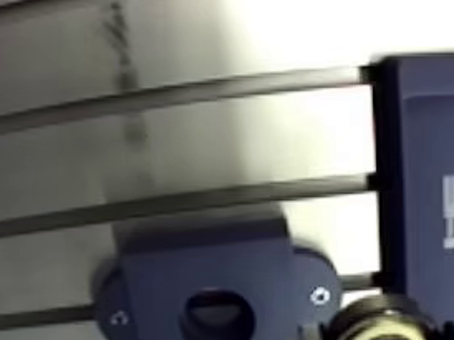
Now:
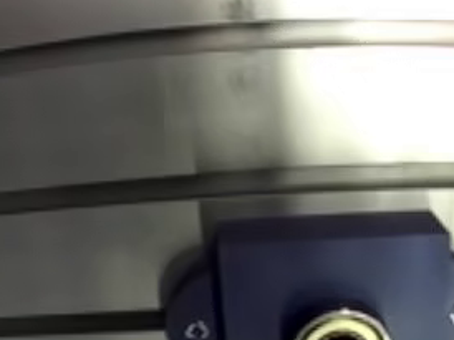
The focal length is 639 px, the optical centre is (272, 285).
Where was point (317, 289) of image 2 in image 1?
[201, 284]
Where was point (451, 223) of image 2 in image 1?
[304, 226]
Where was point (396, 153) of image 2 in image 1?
[255, 176]
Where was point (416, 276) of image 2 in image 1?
[270, 270]
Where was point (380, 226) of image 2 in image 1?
[241, 234]
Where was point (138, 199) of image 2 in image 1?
[69, 224]
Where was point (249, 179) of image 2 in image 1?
[147, 205]
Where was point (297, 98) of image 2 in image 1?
[175, 143]
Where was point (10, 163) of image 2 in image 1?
out of view
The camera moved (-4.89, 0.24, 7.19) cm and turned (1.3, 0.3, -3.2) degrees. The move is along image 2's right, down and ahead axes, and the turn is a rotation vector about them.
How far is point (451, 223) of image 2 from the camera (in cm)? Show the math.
Match in image 1: (304, 226)
Lens distortion: too large to triangulate
Depth ≈ 22.4 cm
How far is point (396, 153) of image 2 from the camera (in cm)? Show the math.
Match in image 1: (255, 176)
Lens distortion: small
With the camera's turn undone = (255, 176) rotated by (-1.3, -0.3, 3.2) degrees = (257, 190)
Shift in x = 257 − 396 = -139 px
Pixels from centre = 257 − 272 = -15 px
Depth = (focal length × move right − pixels from centre × move ahead) / shift = (639 × (-4.89) − (-15) × 7.19) / (-139) = (-3124.71 − (-107.85)) / (-139) = -3016.86 / (-139) = 21.7 cm
